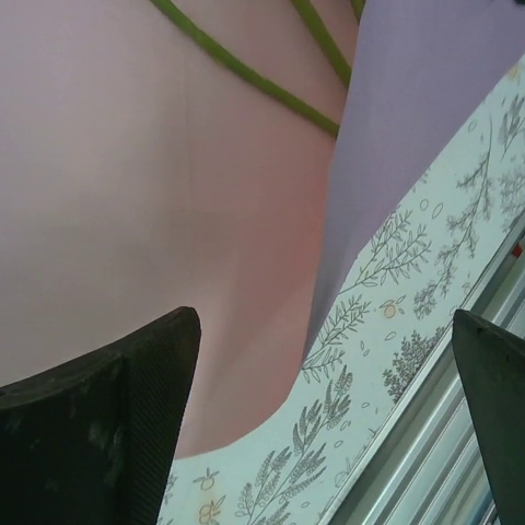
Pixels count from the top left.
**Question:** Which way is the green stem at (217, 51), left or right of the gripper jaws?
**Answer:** left

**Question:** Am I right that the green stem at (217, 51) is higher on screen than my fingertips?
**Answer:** yes

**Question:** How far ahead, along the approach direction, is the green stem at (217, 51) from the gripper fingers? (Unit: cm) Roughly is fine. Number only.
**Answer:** 9

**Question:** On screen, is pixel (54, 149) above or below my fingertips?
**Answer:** above

